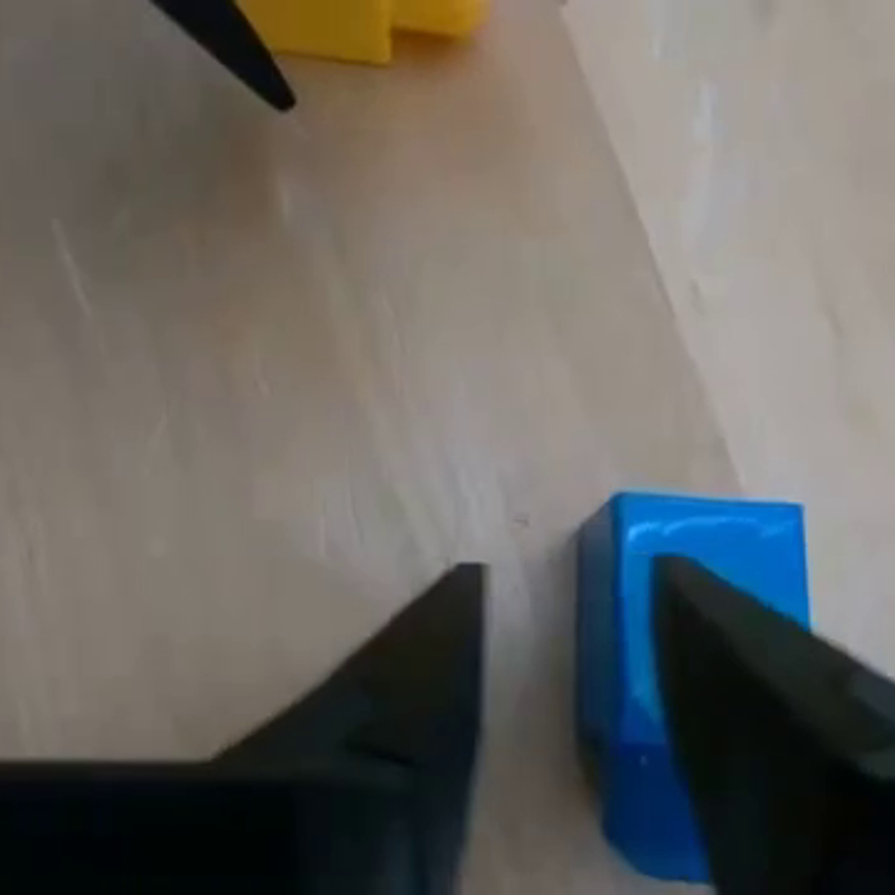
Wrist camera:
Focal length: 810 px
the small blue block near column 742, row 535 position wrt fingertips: Right: 1 inch; up: 0 inches; forward: 1 inch
